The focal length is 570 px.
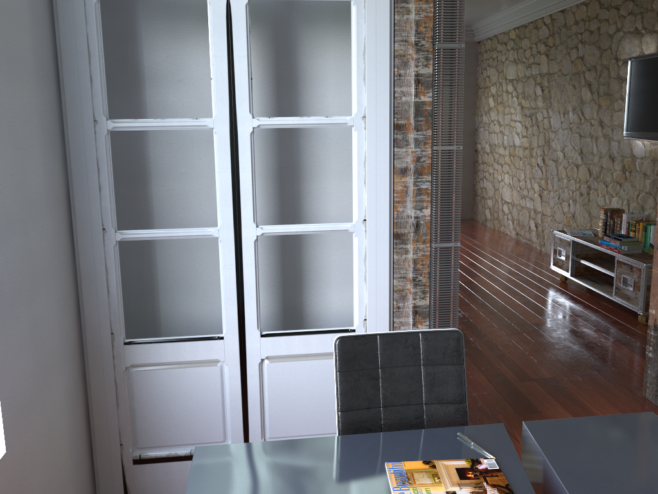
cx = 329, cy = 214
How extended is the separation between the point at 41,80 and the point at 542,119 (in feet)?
20.1

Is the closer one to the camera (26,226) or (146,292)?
(26,226)

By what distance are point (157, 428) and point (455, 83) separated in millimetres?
1871

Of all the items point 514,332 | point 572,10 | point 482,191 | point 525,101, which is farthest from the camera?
point 482,191

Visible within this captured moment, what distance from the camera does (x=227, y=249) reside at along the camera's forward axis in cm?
229

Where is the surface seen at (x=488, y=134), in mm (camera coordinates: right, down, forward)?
(2393, -1204, 8527)

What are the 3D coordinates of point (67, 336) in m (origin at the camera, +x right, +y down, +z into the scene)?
(-0.98, 0.46, 2.14)

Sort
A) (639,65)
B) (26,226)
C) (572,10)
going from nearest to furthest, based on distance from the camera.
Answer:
(26,226), (639,65), (572,10)

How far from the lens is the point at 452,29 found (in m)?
2.21

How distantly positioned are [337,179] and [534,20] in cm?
547

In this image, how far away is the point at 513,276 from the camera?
5.83m

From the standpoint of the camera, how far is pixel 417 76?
2.26m

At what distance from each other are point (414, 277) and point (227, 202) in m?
0.83

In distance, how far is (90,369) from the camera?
2292mm

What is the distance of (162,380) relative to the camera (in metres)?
2.36

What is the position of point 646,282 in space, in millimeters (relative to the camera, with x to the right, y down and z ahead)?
(2391, 508, 4281)

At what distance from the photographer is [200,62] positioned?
8.21ft

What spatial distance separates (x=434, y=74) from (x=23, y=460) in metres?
1.96

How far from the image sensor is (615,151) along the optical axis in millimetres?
5460

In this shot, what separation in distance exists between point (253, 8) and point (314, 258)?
1163 mm

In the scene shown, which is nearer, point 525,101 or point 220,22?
point 220,22

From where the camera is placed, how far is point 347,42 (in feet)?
8.41

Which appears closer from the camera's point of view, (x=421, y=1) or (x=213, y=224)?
(x=421, y=1)
